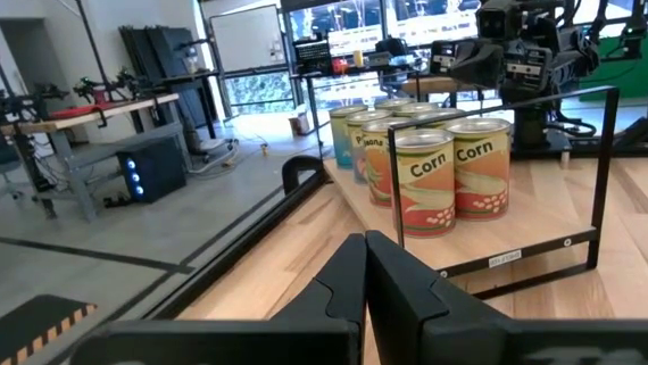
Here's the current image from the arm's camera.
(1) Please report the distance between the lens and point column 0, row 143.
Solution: approx. 322.0 centimeters
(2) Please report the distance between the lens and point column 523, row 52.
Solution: approx. 50.7 centimeters
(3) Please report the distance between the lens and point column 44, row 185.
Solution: approx. 317.5 centimeters
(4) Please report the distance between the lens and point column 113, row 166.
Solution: approx. 355.5 centimeters
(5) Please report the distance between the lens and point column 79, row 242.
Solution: approx. 263.0 centimeters
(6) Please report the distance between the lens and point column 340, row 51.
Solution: approx. 401.1 centimeters
